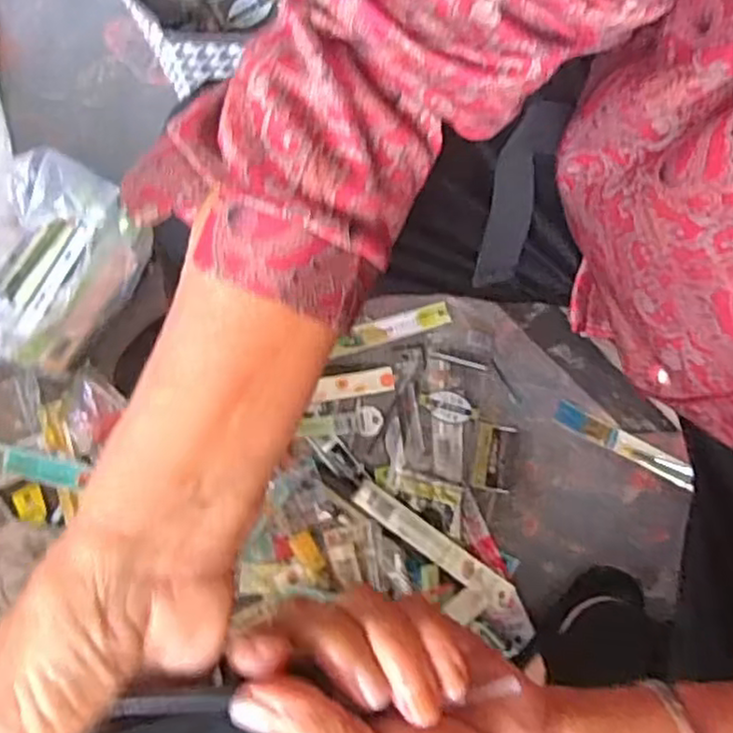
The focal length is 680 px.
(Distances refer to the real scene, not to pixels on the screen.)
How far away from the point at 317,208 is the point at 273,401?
0.067m

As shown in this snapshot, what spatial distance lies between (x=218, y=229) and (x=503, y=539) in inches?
22.85

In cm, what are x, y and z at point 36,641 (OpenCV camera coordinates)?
(-9.2, 7.6, 19.6)

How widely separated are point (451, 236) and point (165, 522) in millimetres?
199

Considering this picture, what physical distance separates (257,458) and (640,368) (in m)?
0.186

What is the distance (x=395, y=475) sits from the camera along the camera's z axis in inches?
27.92

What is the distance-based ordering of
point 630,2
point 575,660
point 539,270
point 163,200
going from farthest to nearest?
point 575,660 > point 539,270 > point 163,200 > point 630,2

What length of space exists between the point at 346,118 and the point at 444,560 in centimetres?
54.5

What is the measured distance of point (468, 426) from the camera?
2.343 feet

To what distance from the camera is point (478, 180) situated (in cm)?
32.0

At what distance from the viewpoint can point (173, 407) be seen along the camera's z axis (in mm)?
216

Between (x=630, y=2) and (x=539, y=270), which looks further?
(x=539, y=270)

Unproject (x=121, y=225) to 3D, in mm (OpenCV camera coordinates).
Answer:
(-254, -147, 684)

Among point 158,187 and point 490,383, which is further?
point 490,383

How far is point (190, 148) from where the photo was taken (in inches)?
9.02

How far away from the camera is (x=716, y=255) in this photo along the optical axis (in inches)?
8.41

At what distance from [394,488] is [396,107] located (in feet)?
1.715

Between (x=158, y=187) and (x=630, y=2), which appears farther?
(x=158, y=187)

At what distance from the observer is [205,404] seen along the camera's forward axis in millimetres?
220

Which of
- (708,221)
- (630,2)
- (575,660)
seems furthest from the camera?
(575,660)

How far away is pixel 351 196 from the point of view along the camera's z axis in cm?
22.8

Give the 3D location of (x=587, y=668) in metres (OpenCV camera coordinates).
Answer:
(0.210, 0.284, 0.685)

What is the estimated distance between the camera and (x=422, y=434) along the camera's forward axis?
27.85 inches
